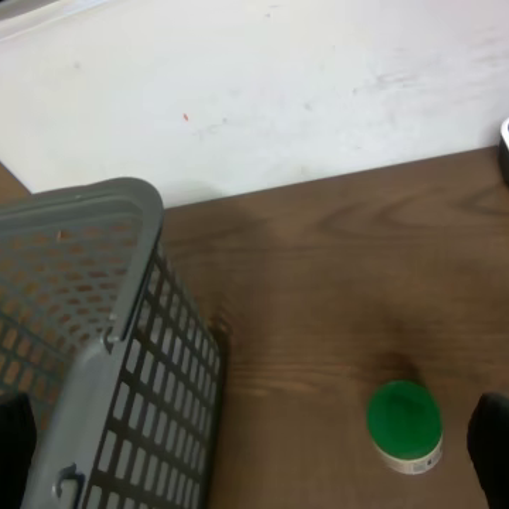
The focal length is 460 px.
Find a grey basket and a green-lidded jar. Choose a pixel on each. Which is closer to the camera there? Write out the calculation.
Grey basket: at (41, 308), depth ≈ 58.1 cm
Green-lidded jar: at (403, 410), depth ≈ 41.6 cm
Comparison: 41.6 < 58.1
Answer: green-lidded jar
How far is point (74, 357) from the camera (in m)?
0.641
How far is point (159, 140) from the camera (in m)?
0.712
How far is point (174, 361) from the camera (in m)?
0.430
